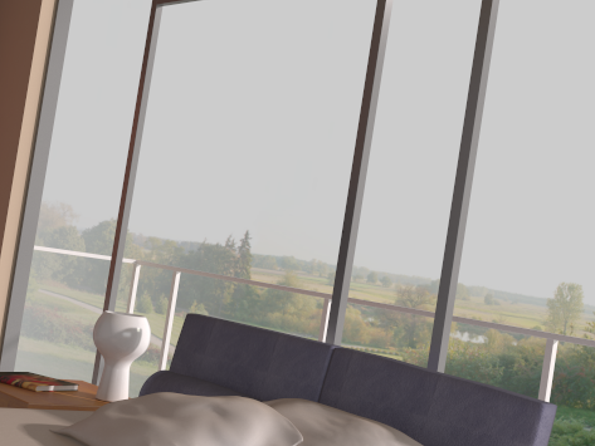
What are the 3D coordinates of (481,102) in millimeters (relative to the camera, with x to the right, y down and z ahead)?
(632, -415, 3836)

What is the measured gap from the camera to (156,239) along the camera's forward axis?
75.9 feet

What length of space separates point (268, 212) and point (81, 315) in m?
4.42

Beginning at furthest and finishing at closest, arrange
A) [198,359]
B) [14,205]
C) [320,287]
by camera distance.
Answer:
1. [320,287]
2. [14,205]
3. [198,359]

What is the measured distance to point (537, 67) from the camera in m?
23.3

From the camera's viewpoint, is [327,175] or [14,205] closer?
[14,205]

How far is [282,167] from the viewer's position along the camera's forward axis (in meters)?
23.2

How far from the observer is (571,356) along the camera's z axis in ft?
75.6

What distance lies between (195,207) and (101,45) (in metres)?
3.92

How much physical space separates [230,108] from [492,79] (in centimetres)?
549

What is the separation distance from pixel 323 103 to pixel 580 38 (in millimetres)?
5535

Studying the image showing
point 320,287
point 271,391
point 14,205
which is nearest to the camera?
point 271,391

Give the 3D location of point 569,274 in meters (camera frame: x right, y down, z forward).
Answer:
(5.64, 1.07, 23.13)

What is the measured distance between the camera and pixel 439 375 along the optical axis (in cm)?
318

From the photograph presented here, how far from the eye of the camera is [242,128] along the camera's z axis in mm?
23217

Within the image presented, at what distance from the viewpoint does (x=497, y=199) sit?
23.2m

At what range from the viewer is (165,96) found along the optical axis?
76.2 ft

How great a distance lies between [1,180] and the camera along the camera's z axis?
6.31m

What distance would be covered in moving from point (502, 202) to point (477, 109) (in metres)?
19.7

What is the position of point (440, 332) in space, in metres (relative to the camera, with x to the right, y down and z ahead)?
(0.49, 0.37, 3.80)

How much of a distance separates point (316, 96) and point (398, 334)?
5245 millimetres

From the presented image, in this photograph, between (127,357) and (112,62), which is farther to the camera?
(112,62)
